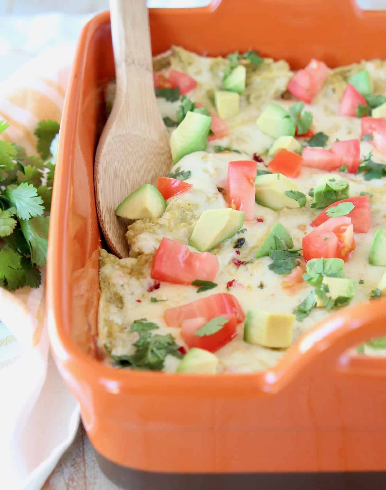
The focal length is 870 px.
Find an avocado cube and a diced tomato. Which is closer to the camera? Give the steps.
Avocado cube: at (276, 191), depth ≈ 42.1 cm
Diced tomato: at (206, 309), depth ≈ 36.4 cm
Comparison: 36.4 < 42.1
Closer: diced tomato
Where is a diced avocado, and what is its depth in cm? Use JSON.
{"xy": [215, 227], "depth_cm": 39.7}
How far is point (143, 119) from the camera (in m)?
0.456
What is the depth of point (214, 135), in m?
0.470
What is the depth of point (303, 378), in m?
0.307
